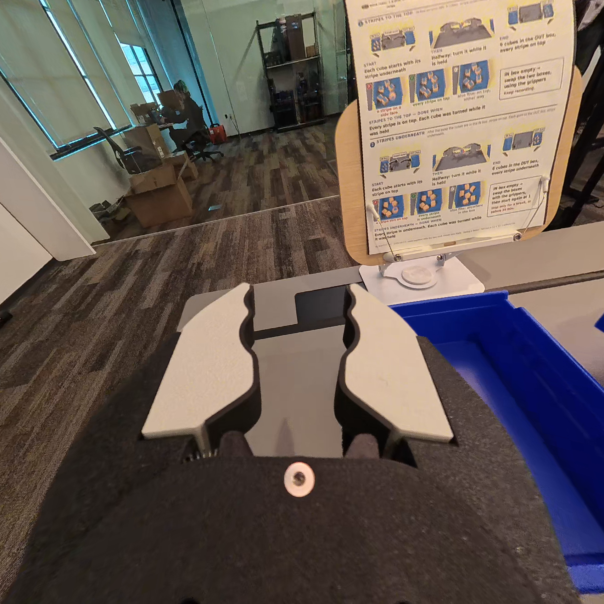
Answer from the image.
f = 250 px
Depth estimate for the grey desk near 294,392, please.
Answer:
around 41.8 cm
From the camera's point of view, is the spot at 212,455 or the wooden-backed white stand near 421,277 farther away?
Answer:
the wooden-backed white stand near 421,277
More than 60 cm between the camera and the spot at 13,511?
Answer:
yes
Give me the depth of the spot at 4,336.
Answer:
around 186.8 cm
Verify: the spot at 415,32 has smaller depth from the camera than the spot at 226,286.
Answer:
yes
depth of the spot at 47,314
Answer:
around 199.4 cm
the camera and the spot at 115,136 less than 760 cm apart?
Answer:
yes
